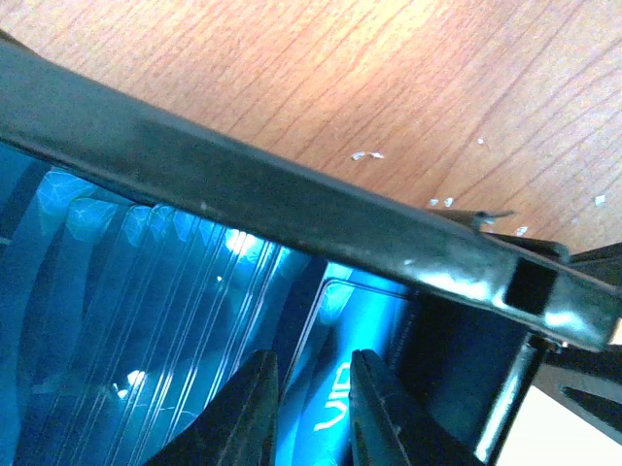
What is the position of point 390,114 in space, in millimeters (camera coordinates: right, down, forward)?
(27, -40, 125)

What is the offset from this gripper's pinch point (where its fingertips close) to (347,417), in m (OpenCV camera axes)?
(0.010, 0.018, 0.014)

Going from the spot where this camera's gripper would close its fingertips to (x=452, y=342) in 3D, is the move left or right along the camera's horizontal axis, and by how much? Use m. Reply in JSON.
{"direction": "right", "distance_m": 0.036}

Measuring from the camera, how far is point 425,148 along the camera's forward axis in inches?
5.06

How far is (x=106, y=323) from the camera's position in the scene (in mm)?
100

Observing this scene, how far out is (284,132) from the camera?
120 millimetres

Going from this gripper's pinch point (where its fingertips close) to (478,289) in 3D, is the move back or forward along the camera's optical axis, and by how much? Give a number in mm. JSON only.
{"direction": "back", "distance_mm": 49}

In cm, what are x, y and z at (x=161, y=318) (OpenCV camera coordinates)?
(-4.0, 2.3, 10.3)

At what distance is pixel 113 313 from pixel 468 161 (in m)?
0.121

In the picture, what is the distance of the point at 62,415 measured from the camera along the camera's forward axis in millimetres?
100

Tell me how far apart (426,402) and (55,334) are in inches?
3.89

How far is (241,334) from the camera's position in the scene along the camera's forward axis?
0.107 metres

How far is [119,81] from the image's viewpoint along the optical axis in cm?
11.1

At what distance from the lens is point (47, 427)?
0.100 meters

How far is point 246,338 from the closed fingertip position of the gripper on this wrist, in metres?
0.023

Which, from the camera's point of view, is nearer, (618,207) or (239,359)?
(239,359)

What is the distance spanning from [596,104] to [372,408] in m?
0.139

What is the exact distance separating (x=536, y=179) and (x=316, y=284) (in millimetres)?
94

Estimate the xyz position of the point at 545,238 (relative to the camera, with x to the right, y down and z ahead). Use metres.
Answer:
(0.089, 0.002, 0.140)

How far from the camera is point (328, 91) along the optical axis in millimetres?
121

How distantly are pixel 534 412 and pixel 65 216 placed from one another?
17.6 cm

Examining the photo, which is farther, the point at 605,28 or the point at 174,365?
the point at 605,28

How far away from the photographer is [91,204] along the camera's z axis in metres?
0.096

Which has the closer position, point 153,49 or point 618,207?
point 153,49

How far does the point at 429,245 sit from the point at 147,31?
0.356 ft
